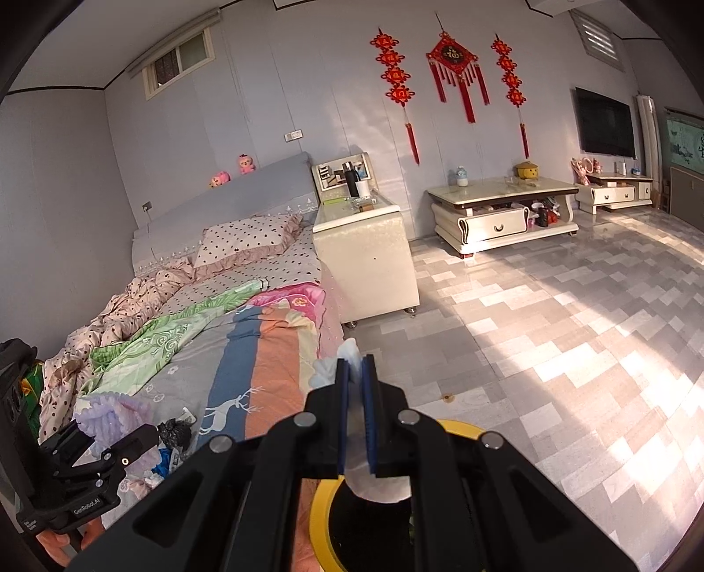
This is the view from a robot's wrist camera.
Q: How far into the scene is pixel x=581, y=353, counting from the camera? Use m. Leave out the unit.
A: 0.87
Q: Compare the depth of pixel x=514, y=386 and pixel x=230, y=232; which is closer to the camera?
A: pixel x=514, y=386
Q: Given pixel x=140, y=270 and pixel x=448, y=440, return the one closer to the camera.
A: pixel x=448, y=440
Q: depth from camera for pixel x=496, y=302
Use m. Leave out the unit.
A: 1.38
Q: From the camera, how far is pixel x=256, y=142? Use m. Leave out the unit.
A: 2.00
Q: In the actual world, pixel x=448, y=440 is how far from pixel x=496, y=302? Use m. Leave out the unit.
A: 1.53
